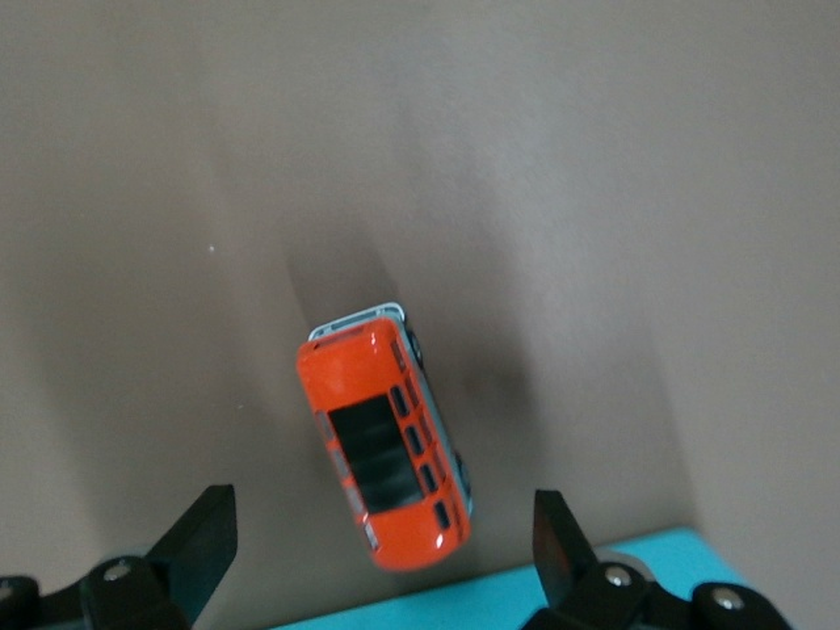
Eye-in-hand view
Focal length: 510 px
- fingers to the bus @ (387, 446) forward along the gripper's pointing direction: 4.9cm
